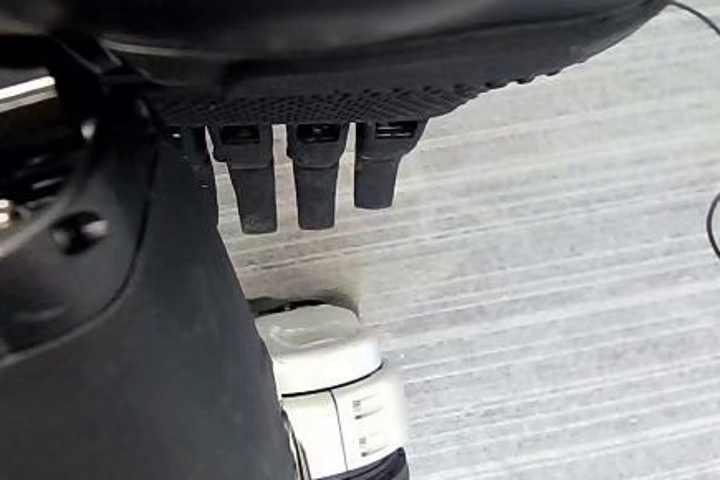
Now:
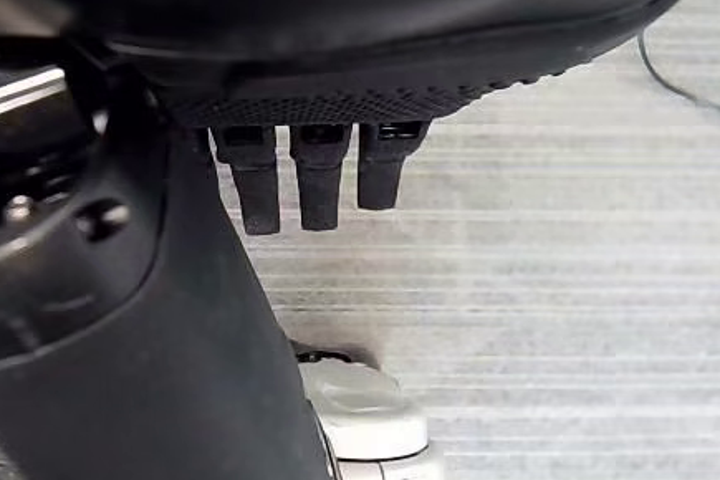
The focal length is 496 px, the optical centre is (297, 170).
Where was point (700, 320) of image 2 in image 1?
[660, 206]
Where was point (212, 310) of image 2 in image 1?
on the gripper
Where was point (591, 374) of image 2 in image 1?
[561, 277]
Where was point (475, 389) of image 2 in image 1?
[453, 311]
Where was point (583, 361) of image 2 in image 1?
[552, 266]
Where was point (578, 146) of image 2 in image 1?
hidden
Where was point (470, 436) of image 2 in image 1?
[455, 355]
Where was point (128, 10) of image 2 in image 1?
on the gripper
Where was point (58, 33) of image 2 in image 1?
on the gripper
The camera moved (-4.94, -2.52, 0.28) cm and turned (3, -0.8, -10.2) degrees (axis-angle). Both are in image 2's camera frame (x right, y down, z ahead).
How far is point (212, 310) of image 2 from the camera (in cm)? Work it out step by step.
Match in image 1: it moves with the camera, so can't triangulate
Depth by eye ≈ 7.0 cm
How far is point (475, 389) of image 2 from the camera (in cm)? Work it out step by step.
Match in image 1: (453, 311)
Lens distortion: small
Corrected for the turn = (453, 311) rotated by (-3, 0.8, 10.2) degrees = (433, 367)
Disparity in x = 433 − 475 = -42 px
Pixels from centre = 433 − 297 = 136 px
Depth = (focal length × move right − pixels from centre × move ahead) ÷ disparity = (496 × (-4.94) − 136 × 0.28) ÷ (-42) = (-2450.24 − 38.08) ÷ (-42) = -2488.32 ÷ (-42) = 59.2 cm
